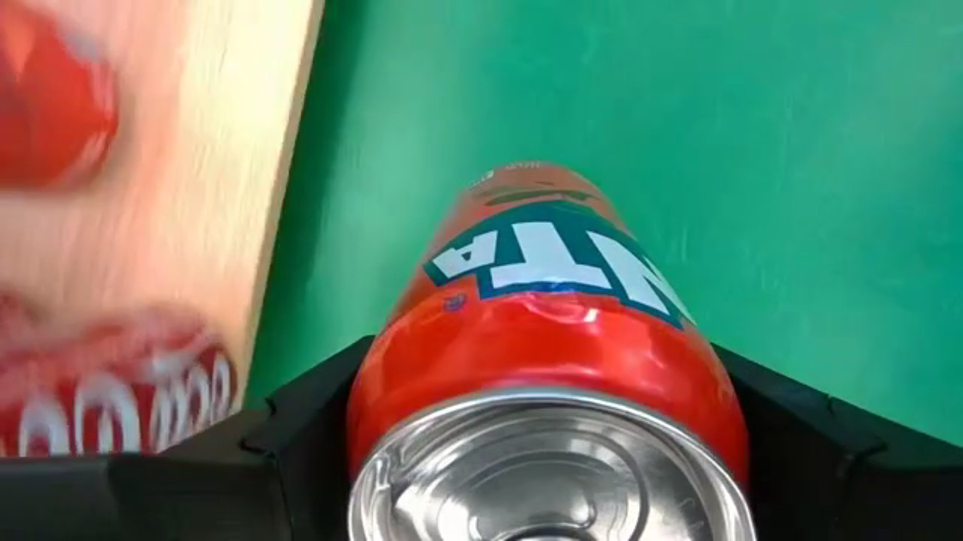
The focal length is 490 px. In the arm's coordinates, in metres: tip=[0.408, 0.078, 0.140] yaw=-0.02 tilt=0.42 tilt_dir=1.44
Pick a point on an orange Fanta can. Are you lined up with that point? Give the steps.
Orange Fanta can: pixel (549, 314)
Where the gripper would land: (531, 359)
Offset right in the picture ≈ -0.003 m
Offset up in the picture ≈ 0.011 m
Picture right, in the arm's axes = (cos(yaw), sin(yaw)) = (cos(-0.02), sin(-0.02)) = (1.000, -0.020)
Picture up, in the arm's axes = (-sin(yaw), cos(yaw)) = (0.020, 1.000)
Move = offset right × picture right + offset up × picture up = -0.003 × (1.000, -0.020) + 0.011 × (0.020, 1.000) = (-0.003, 0.011) m
New position = tip + move = (0.408, 0.078) + (-0.003, 0.011) = (0.405, 0.089) m
Distance to move = √((-0.003)² + 0.011²) = 0.011 m
Lined up (within 0.02 m)? 0.011 < 0.02, so yes
